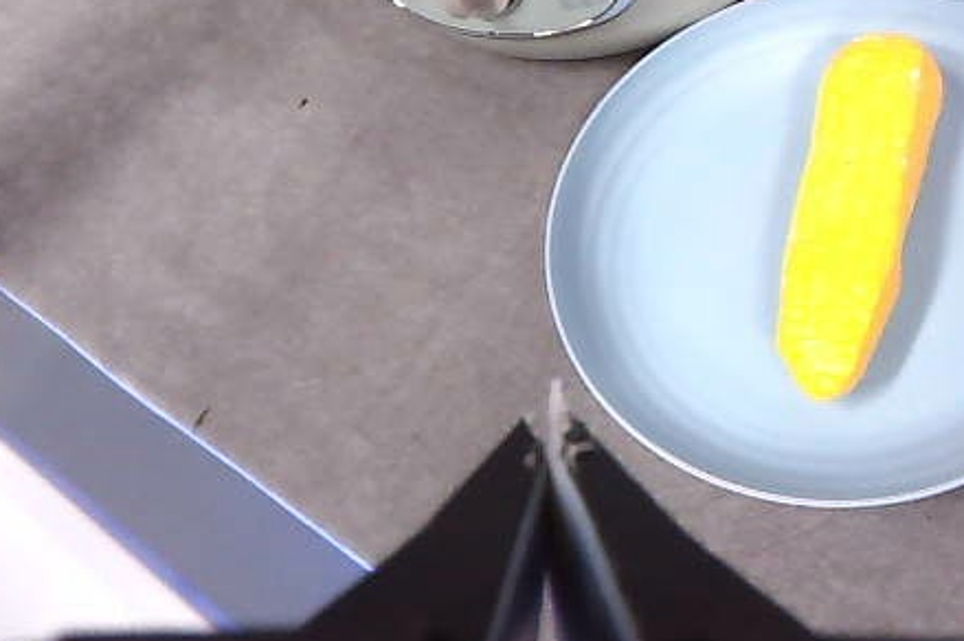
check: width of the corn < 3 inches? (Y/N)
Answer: Y.
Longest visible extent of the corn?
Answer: 5.0 inches.
